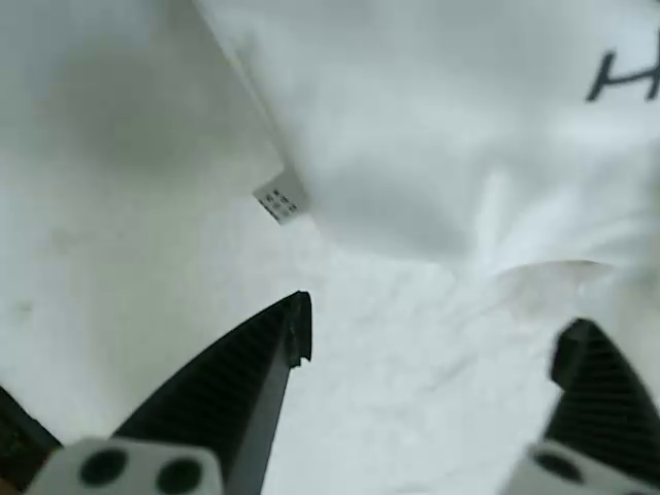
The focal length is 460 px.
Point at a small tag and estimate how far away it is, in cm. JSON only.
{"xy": [283, 198], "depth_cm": 16.4}
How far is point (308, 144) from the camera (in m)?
0.155
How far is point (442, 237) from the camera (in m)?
0.168
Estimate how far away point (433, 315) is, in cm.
18.5
